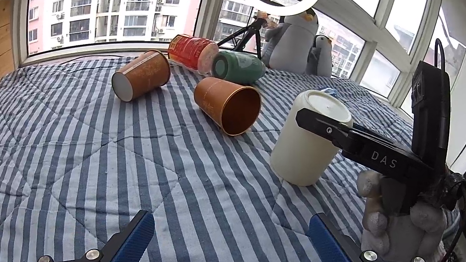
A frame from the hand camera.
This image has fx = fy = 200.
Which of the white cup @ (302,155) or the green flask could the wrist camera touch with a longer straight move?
the green flask
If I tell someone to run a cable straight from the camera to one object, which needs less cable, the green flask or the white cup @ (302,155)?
the white cup
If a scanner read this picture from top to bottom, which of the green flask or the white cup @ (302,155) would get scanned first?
the green flask
